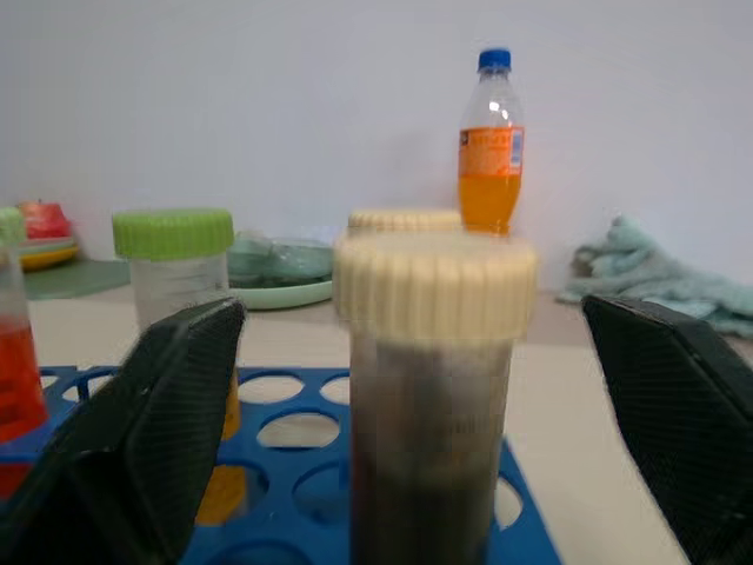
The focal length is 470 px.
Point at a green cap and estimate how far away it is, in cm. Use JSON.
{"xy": [179, 234], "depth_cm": 13.0}
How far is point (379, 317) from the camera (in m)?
0.071
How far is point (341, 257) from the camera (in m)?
0.075
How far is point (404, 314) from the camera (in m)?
0.069
